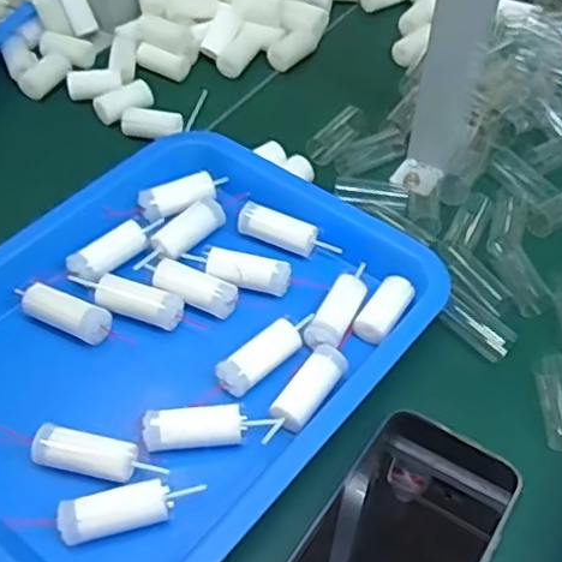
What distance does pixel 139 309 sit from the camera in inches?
15.51

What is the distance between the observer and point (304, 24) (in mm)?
599

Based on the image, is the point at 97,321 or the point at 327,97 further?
the point at 327,97

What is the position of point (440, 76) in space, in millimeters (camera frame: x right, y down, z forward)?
(101, -128, 453)

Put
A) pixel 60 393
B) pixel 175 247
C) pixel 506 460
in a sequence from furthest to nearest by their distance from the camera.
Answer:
pixel 175 247
pixel 60 393
pixel 506 460

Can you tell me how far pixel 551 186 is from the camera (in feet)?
1.56

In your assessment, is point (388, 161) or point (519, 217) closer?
point (519, 217)

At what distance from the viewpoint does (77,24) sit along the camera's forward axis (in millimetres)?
603

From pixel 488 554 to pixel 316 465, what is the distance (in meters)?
0.09

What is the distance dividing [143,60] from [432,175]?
0.817 feet

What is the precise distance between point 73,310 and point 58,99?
0.803 feet

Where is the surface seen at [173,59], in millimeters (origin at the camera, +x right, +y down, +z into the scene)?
(-84, -173, 572)

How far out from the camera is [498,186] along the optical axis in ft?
1.55

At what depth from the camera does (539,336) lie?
1.296 ft

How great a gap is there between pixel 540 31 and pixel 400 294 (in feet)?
0.96

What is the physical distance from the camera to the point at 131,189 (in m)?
0.45

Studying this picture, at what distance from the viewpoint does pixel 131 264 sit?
16.68 inches

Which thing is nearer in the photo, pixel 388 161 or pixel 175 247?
pixel 175 247

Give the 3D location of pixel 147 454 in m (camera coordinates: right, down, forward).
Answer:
(-0.067, 0.087, 0.341)

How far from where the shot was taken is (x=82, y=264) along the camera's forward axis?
1.361ft

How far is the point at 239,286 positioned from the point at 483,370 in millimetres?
147

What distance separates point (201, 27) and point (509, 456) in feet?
1.39

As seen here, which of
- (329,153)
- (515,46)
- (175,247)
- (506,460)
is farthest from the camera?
(515,46)
